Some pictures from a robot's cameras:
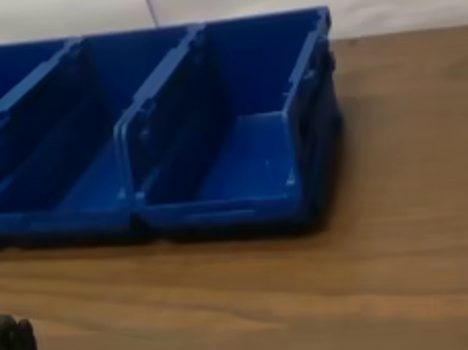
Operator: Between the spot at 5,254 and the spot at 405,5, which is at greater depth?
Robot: the spot at 405,5
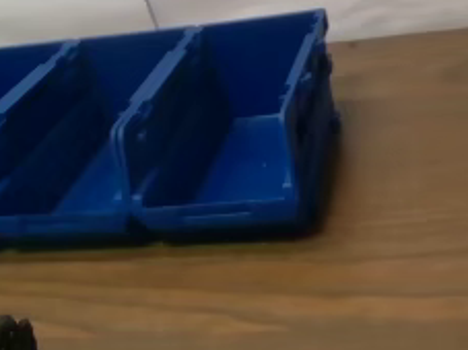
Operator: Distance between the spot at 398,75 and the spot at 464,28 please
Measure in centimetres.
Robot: 9.5 cm
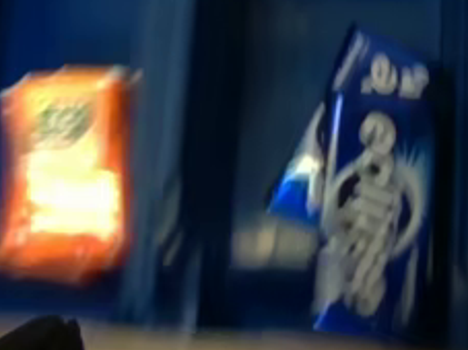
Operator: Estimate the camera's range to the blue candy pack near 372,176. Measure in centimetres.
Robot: 23.7 cm
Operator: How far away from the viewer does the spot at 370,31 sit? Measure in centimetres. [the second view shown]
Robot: 58.7 cm
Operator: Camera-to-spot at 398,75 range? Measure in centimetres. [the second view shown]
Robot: 53.1 cm
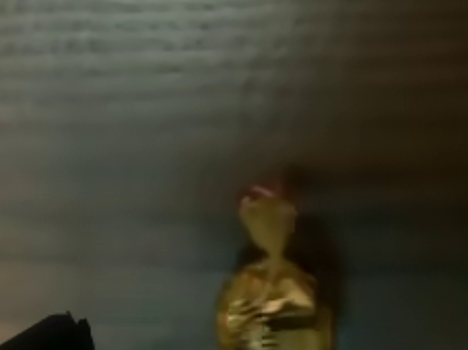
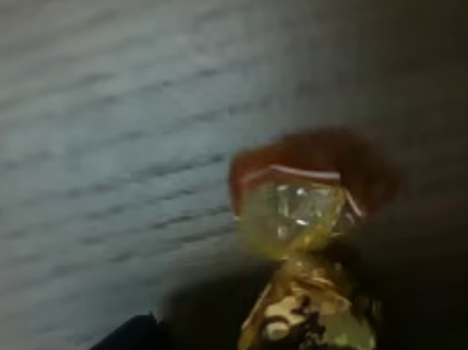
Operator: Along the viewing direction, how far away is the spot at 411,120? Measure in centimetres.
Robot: 9.7 cm
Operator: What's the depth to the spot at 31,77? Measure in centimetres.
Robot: 10.6 cm
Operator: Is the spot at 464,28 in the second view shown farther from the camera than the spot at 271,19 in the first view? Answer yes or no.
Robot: yes
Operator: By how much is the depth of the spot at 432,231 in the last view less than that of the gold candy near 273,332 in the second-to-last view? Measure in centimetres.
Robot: 2.0 cm
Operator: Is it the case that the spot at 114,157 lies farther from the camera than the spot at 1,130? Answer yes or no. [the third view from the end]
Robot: no
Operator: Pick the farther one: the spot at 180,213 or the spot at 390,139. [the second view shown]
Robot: the spot at 390,139
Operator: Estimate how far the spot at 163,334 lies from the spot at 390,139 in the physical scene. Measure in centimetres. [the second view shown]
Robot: 20.0 cm
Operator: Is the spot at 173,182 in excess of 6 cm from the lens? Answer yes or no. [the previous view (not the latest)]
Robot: yes
